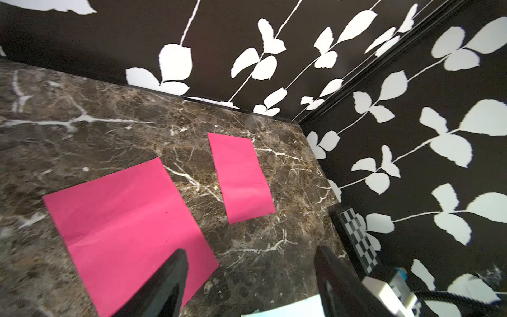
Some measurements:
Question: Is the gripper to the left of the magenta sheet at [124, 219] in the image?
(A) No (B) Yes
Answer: (A) No

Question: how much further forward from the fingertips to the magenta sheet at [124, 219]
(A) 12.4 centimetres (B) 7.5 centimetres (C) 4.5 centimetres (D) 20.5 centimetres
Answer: (A) 12.4 centimetres

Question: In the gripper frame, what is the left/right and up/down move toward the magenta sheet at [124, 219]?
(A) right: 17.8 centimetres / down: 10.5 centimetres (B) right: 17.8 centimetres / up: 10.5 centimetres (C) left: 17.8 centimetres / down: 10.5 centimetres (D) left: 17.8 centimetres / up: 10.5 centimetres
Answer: (C) left: 17.8 centimetres / down: 10.5 centimetres

